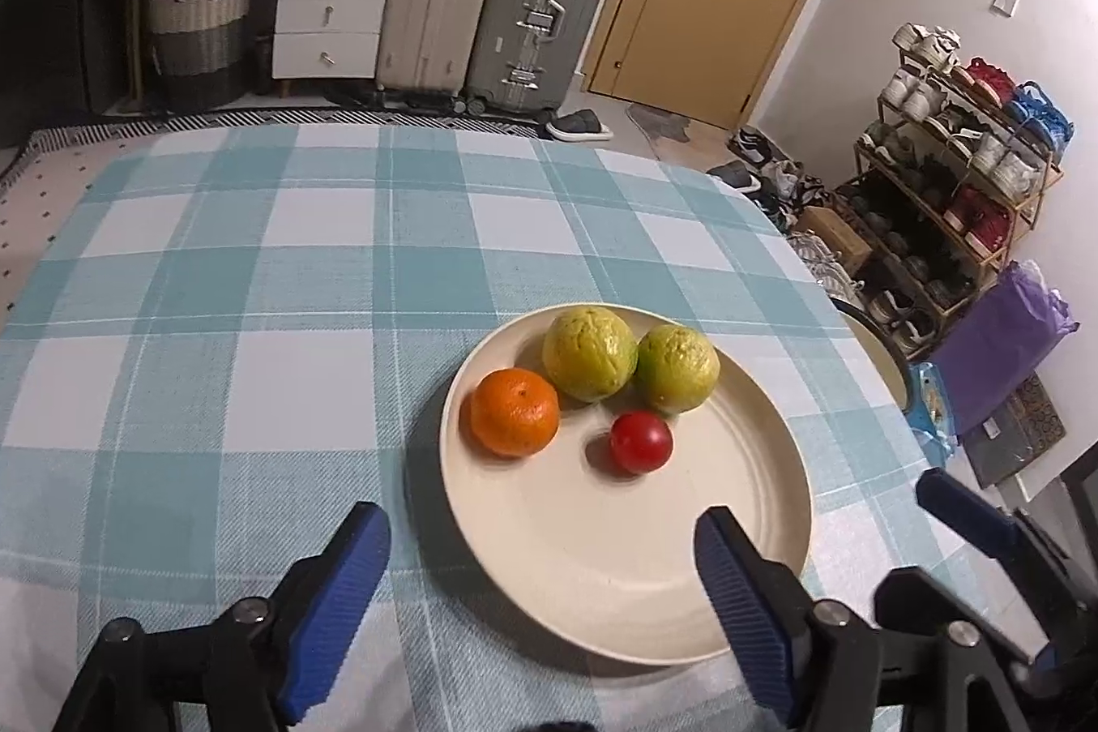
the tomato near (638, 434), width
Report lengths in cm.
around 3.0 cm

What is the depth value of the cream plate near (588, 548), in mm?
around 215 mm

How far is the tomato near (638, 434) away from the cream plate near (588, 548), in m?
around 0.058 m

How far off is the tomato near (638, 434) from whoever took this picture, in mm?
around 232 mm

